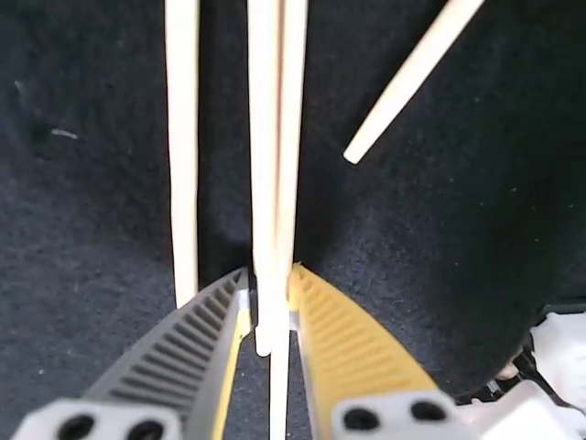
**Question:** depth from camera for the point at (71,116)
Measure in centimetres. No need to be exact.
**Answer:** 9 centimetres

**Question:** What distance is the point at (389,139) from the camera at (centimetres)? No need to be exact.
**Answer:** 10 centimetres

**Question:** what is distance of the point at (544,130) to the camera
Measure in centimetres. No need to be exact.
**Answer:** 11 centimetres

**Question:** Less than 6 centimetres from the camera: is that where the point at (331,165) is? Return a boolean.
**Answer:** false

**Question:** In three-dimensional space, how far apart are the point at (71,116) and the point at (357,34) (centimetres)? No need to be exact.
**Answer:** 6 centimetres

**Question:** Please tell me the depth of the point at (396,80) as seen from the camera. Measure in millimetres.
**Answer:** 91 millimetres

